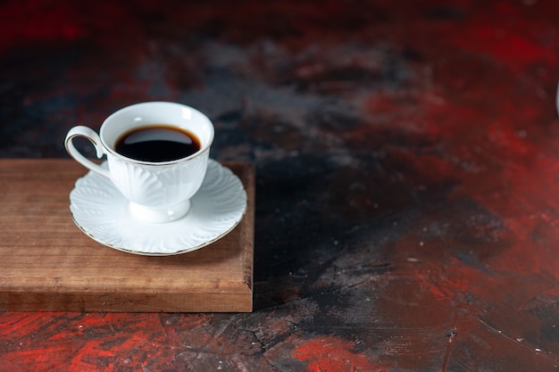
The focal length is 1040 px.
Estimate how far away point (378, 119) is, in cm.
104.3
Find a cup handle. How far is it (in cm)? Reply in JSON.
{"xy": [79, 155], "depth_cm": 80.5}
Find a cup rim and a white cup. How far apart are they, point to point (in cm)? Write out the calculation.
Cup rim: pixel (157, 163), depth ≈ 75.9 cm
White cup: pixel (150, 177), depth ≈ 76.8 cm
Offset across the image ≈ 1.2 cm
Depth offset = 76.8 - 75.9 = 0.9 cm
Total distance = sqrt(offset across the image^2 + depth offset^2) = sqrt(1.2^2 + 0.9^2) = 1.5 cm
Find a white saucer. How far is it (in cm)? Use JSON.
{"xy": [159, 237], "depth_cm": 78.3}
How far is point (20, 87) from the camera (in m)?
1.063
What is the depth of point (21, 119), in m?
1.010
